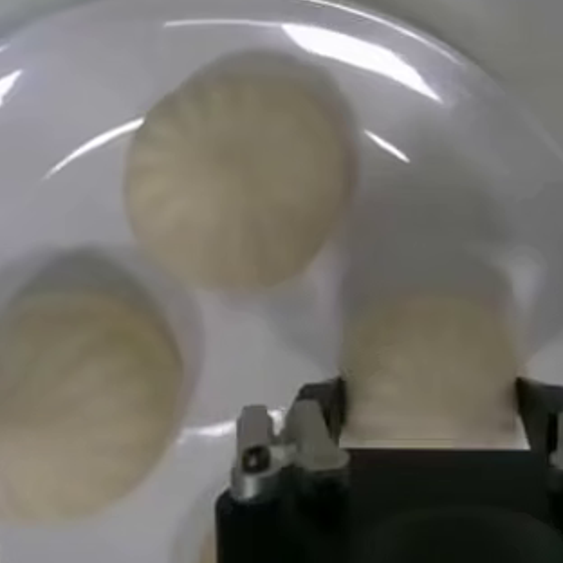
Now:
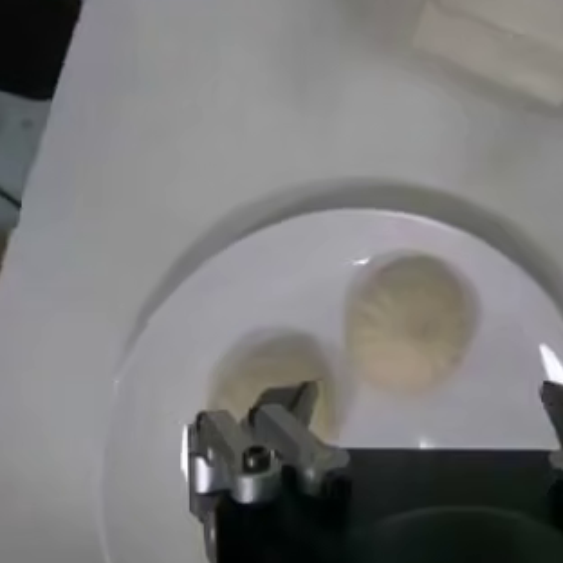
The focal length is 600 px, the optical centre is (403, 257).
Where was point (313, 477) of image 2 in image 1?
on the gripper
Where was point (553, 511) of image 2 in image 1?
on the gripper
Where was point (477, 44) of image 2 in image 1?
out of view
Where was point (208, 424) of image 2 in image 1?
on the gripper
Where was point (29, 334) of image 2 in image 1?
out of view
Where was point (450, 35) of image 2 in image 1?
out of view
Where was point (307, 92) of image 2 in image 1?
out of view
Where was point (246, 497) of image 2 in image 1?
on the gripper
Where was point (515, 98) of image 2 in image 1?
out of view
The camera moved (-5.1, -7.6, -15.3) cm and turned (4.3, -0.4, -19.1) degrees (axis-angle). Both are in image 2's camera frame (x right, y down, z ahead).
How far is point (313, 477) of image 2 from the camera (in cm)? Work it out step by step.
Same point in image 1: it moves with the camera, so can't triangulate
Depth by eye ~ 14.5 cm
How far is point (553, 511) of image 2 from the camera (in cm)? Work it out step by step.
Same point in image 1: it moves with the camera, so can't triangulate
Depth by eye ~ 14.1 cm
